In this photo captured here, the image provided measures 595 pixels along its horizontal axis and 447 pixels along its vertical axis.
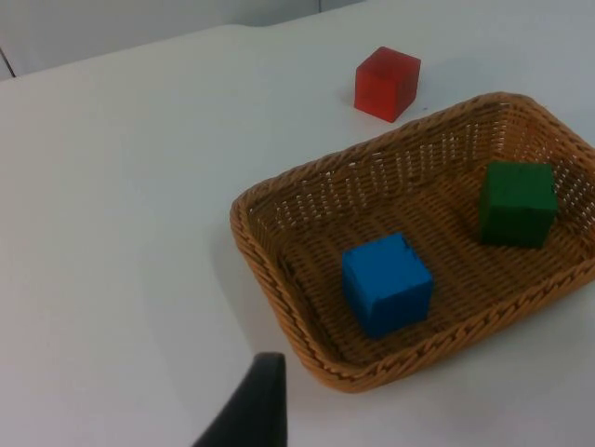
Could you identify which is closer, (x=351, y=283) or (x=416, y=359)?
(x=416, y=359)

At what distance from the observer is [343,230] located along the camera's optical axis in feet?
1.632

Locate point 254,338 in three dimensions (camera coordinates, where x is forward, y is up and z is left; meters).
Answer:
(0.444, -0.081, 0.037)

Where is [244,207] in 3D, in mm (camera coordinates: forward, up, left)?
(445, 22, 45)

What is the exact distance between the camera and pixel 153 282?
0.484 m

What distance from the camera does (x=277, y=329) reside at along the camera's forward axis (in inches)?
17.67

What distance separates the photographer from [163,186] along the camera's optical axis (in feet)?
1.828

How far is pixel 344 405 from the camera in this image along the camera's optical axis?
407 millimetres

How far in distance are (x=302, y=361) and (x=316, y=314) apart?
0.082 meters

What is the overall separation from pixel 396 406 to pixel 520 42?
48.6cm

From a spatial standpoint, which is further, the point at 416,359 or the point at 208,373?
the point at 208,373

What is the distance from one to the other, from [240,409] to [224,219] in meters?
0.441

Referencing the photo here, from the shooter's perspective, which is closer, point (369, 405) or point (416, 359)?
point (416, 359)

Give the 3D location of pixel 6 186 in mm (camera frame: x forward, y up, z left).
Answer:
(567, 47, 291)

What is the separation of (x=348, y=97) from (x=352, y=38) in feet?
0.385

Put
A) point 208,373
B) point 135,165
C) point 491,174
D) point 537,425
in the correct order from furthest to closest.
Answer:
1. point 135,165
2. point 491,174
3. point 208,373
4. point 537,425

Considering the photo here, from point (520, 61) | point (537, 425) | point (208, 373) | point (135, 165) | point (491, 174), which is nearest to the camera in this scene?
point (537, 425)

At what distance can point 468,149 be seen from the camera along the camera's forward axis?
0.525 m

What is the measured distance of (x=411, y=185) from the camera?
516 mm

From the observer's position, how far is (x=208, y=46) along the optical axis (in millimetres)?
712

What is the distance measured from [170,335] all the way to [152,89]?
1.083 ft

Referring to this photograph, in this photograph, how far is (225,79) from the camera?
2.183ft
